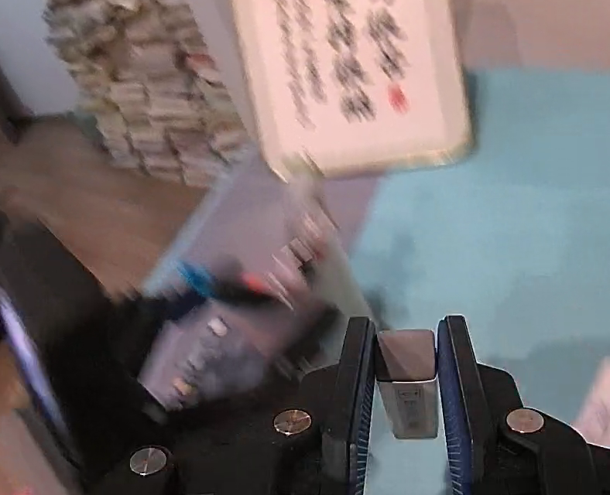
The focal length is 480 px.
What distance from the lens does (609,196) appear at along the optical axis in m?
0.300

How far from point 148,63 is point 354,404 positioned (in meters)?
1.282

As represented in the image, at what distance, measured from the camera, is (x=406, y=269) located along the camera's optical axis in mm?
332

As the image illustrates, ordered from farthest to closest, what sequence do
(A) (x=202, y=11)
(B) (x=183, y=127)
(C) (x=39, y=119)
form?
(C) (x=39, y=119)
(B) (x=183, y=127)
(A) (x=202, y=11)

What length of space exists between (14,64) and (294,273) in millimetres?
3169

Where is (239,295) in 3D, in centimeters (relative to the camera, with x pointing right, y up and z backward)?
(-3.0, -2.2, -21.8)

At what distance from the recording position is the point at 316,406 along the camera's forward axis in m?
0.091

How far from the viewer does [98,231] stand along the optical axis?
5.089 feet

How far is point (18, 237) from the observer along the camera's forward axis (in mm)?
161

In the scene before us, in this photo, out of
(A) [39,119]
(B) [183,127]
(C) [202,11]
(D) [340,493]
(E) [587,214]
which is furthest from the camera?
(A) [39,119]

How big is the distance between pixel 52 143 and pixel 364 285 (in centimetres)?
257.9

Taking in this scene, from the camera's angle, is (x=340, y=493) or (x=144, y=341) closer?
(x=340, y=493)

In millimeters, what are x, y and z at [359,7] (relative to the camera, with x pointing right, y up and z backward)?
(39, 199, -359)

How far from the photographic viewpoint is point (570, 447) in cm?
6.5

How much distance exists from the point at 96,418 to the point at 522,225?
295 millimetres

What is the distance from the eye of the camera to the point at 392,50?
36.5 centimetres

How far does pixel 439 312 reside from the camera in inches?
11.76

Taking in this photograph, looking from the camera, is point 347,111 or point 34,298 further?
point 347,111

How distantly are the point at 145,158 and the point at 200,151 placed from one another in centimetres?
36.8

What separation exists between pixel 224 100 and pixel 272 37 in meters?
0.743

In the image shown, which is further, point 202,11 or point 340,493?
point 202,11

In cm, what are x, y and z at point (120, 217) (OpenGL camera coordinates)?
(-63.7, 8.9, -154.9)

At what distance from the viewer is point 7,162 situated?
2.570m
